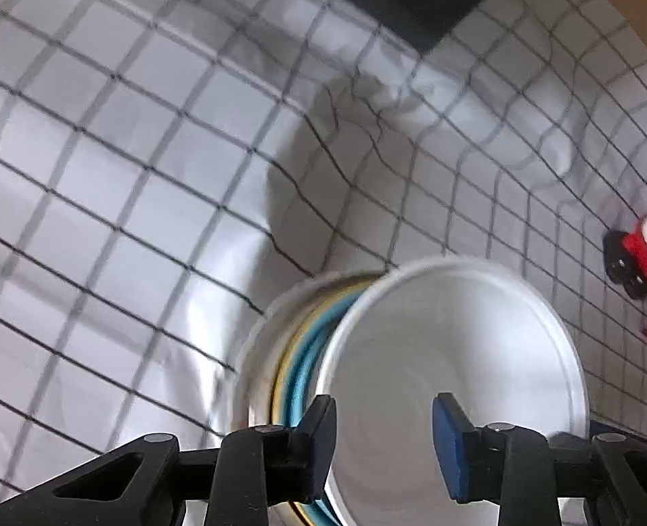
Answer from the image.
[INFO] pixel (x=186, y=382) z distance from camera (centimetres): 27
[INFO] real distance pixel (x=172, y=35) to pixel (x=326, y=166) (centimetres): 13
[INFO] straight-line distance pixel (x=186, y=382) to pixel (x=313, y=163) (centimetres): 16
[INFO] relative depth pixel (x=379, y=238) wrt pixel (x=470, y=446) (centimetres): 26
[INFO] distance from camera to pixel (x=172, y=35) (centimetres): 27
[INFO] closest between pixel (x=313, y=163) and pixel (x=98, y=205): pixel (x=98, y=205)
[INFO] est. distance pixel (x=470, y=446) to pixel (x=379, y=238) (centimetres): 27
